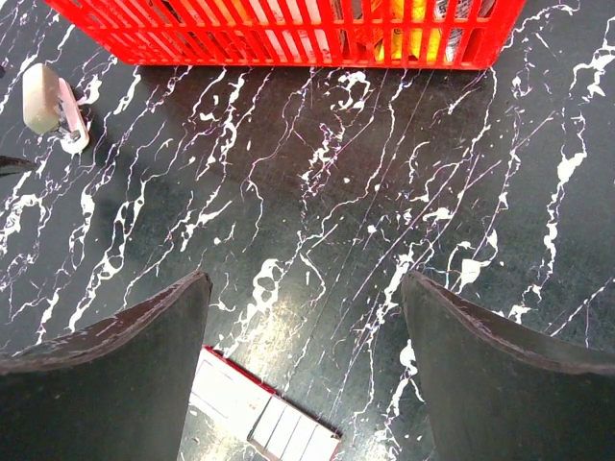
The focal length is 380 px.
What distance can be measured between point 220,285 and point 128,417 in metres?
0.245

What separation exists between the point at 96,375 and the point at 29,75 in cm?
46.7

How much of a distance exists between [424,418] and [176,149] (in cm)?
32.3

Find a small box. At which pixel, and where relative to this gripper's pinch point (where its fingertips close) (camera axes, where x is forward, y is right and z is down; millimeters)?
(264, 419), offset (128, -33, 117)

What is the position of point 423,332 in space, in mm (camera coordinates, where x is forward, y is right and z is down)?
(121, 36, 32)

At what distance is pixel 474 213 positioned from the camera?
0.289 m

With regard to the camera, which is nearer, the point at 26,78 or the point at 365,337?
the point at 365,337

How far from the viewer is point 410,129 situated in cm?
32.1

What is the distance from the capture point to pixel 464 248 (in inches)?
11.17

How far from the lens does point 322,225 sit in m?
0.316

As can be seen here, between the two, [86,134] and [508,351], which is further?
[86,134]

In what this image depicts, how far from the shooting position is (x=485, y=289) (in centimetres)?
27.2

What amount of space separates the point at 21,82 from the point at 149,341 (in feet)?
1.753

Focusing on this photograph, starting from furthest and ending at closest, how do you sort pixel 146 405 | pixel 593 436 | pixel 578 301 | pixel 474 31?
1. pixel 474 31
2. pixel 578 301
3. pixel 146 405
4. pixel 593 436

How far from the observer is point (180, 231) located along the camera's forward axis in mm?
347

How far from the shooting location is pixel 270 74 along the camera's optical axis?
37.3cm

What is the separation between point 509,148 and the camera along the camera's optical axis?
0.296m

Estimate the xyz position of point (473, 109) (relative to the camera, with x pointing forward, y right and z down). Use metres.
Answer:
(0.313, 0.135, -0.105)
